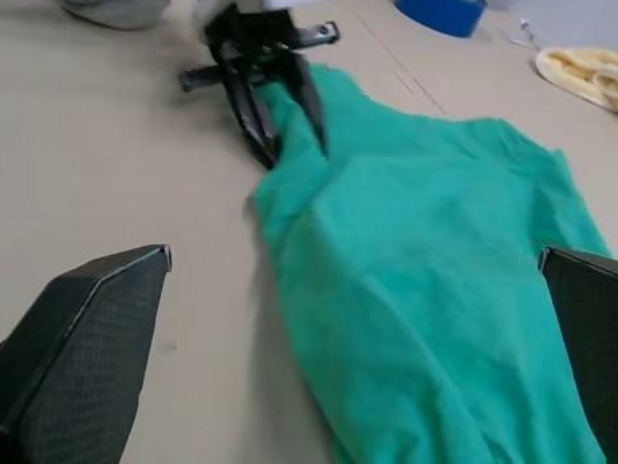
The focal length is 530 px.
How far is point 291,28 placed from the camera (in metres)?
0.325

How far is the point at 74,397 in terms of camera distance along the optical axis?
0.065m

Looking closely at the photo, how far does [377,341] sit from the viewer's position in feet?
0.631

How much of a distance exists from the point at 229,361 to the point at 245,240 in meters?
0.075

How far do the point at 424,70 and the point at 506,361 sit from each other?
0.439 m

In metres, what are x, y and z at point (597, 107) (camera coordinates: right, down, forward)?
(0.381, -0.164, 0.675)

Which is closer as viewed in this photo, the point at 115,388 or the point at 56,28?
the point at 115,388

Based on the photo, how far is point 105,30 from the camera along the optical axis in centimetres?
40.6

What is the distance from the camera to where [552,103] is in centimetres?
63.0

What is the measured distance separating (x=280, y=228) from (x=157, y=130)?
11.2 cm

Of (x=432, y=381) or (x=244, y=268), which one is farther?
(x=244, y=268)

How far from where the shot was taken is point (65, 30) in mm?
387

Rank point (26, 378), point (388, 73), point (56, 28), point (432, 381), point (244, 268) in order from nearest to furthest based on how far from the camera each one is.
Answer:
point (26, 378)
point (432, 381)
point (244, 268)
point (56, 28)
point (388, 73)

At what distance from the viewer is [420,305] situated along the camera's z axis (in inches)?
9.02

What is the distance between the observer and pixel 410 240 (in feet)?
0.882

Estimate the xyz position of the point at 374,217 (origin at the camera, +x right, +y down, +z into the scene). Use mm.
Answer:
(34, -8, 274)

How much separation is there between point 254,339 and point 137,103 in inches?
7.68

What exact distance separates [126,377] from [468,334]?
16.4 cm

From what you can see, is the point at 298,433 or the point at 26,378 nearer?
the point at 26,378

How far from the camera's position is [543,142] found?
20.42 inches

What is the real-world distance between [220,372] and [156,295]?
0.395 ft

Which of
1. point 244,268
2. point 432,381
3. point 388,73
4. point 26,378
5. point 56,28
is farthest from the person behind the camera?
point 388,73

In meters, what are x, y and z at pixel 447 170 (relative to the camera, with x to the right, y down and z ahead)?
(0.091, -0.041, 0.345)
